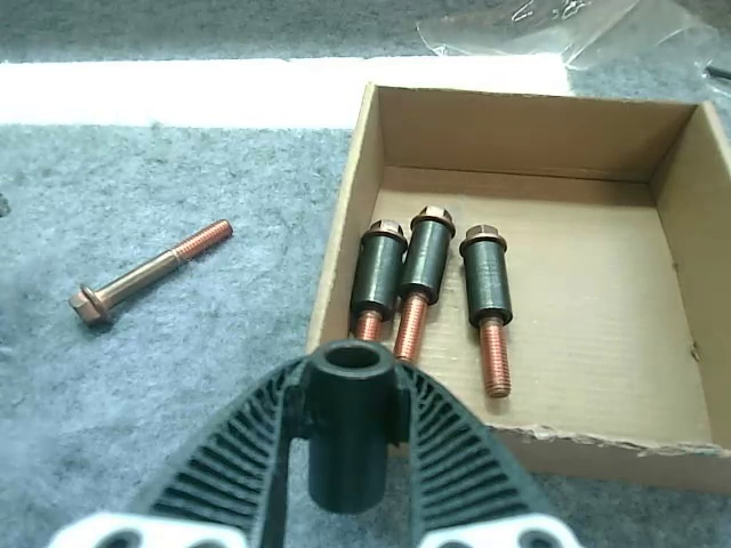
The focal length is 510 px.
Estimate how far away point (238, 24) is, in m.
0.36
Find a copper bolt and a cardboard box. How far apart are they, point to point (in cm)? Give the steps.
Copper bolt: pixel (147, 274), depth ≈ 22.8 cm
Cardboard box: pixel (342, 230), depth ≈ 18.6 cm
Gap across the image ≈ 9.0 cm
Depth gap = 22.8 - 18.6 = 4.2 cm
Straight-line distance = √(gap across the image² + depth gap²) = √(9.0² + 4.2²) = 9.9 cm
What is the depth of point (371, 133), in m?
0.23
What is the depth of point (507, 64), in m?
0.33
